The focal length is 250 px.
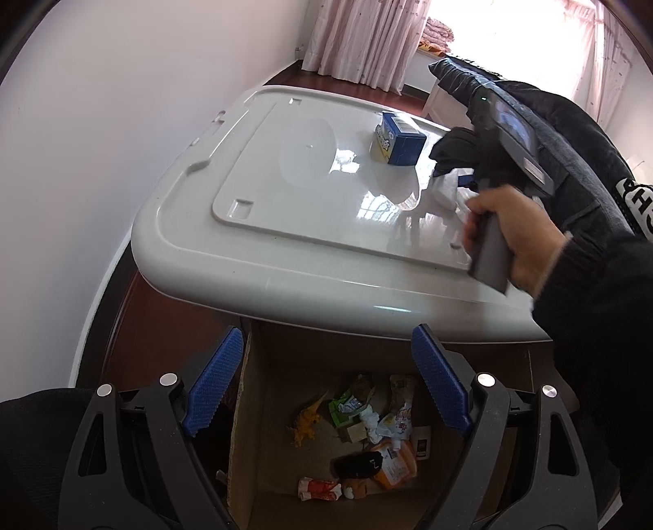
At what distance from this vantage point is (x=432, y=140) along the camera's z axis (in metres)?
0.40

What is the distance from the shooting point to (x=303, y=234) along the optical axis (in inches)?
8.29

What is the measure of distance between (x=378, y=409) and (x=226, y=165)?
19.90 inches

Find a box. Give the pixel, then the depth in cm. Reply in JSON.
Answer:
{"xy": [265, 461], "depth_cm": 35.4}

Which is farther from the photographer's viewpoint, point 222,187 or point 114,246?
point 114,246

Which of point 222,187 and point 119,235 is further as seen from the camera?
point 119,235

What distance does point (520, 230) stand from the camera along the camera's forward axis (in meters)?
0.14

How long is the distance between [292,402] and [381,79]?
2093 millimetres

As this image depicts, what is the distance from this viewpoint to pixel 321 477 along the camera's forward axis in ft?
1.16

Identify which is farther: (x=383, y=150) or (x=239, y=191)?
(x=383, y=150)

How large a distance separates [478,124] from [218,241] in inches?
9.66

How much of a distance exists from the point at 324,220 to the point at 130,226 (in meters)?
0.53

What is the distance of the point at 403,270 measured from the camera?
0.22m

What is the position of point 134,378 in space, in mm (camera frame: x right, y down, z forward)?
(-421, 245, 379)

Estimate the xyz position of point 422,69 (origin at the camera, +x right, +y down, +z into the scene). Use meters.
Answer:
(0.768, -1.600, 1.482)

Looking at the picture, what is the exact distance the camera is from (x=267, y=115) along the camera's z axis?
327 mm

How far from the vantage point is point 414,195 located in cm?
28.5

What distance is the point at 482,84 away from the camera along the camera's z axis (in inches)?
24.63
